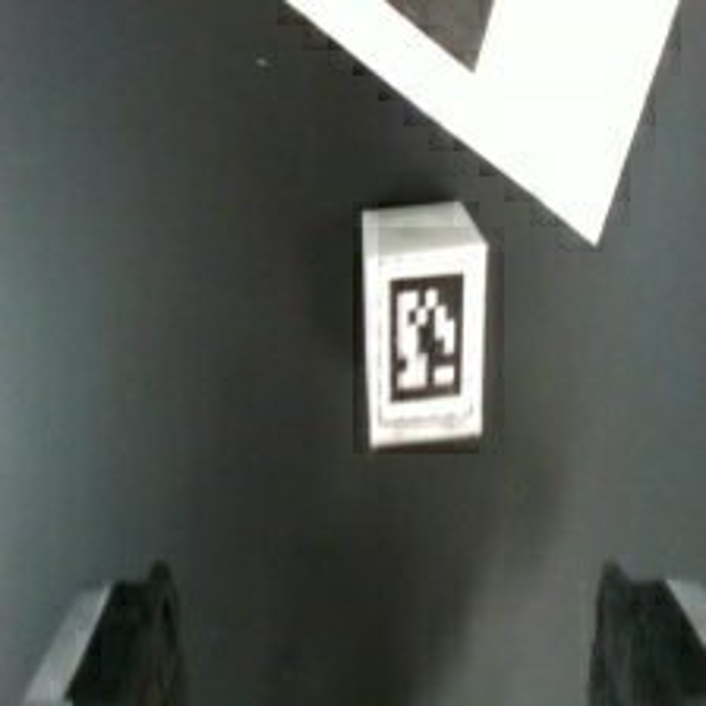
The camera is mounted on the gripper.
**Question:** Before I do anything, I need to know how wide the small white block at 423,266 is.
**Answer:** 3.1 centimeters

